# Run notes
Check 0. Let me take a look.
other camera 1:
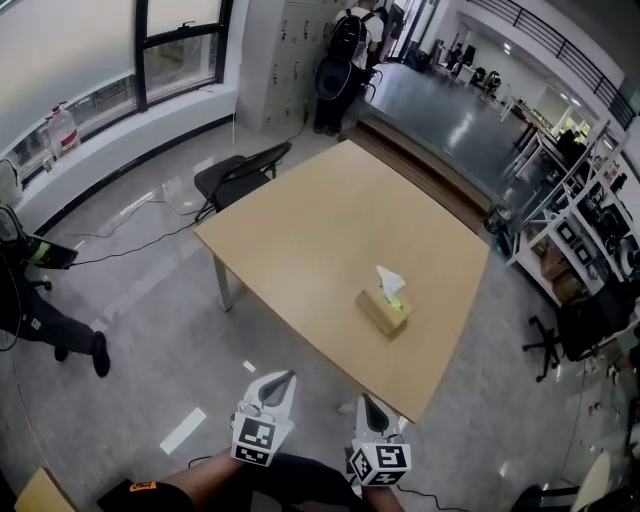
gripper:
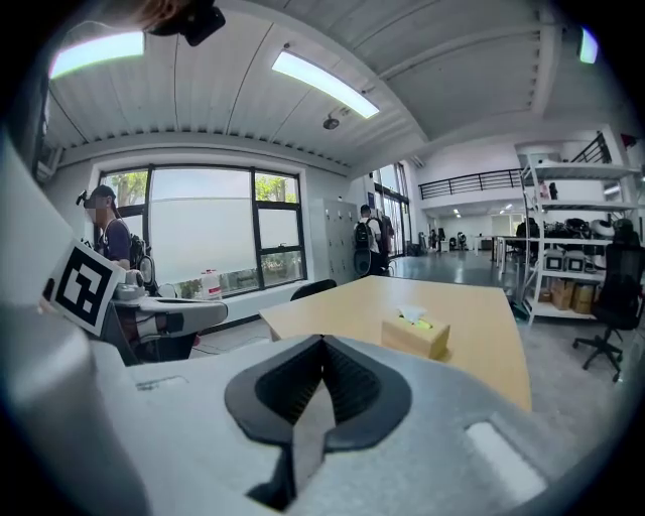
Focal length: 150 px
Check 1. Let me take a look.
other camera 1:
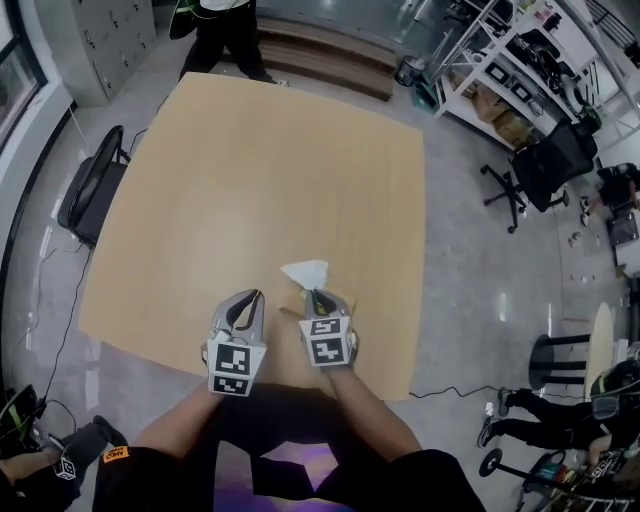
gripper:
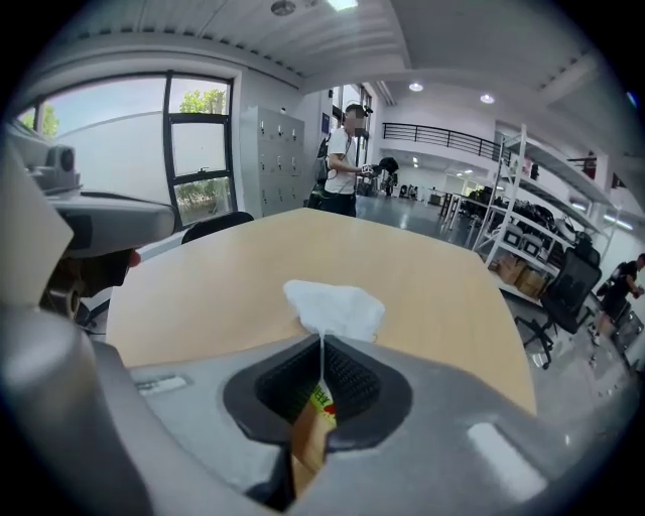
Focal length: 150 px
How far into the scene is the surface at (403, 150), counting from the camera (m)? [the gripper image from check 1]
The z-distance from the camera to the surface at (403, 150) is 4.03 meters.
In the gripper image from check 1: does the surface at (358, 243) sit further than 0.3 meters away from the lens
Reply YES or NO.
YES
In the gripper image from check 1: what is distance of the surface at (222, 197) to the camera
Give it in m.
The camera depth at the surface at (222, 197) is 1.99 meters.
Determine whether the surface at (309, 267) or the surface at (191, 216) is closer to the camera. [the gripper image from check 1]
Of the surface at (309, 267) and the surface at (191, 216), the shallower in depth is the surface at (309, 267).
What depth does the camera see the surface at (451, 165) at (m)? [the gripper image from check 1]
Seen from the camera, the surface at (451, 165) lies at a depth of 3.43 meters.
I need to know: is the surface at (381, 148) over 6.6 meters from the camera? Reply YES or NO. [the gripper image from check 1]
NO
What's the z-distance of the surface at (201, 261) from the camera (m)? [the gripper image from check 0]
The image puts the surface at (201, 261) at a depth of 1.87 meters.
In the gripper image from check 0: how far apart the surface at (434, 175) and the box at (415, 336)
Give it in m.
The segment joining the surface at (434, 175) and the box at (415, 336) has a length of 5.55 meters.
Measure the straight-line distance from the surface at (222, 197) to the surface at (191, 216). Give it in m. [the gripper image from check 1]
The actual distance between the surface at (222, 197) and the surface at (191, 216) is close to 0.56 meters.
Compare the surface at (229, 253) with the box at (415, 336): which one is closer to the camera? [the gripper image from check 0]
Measured from the camera, the closer of the surface at (229, 253) and the box at (415, 336) is the box at (415, 336).
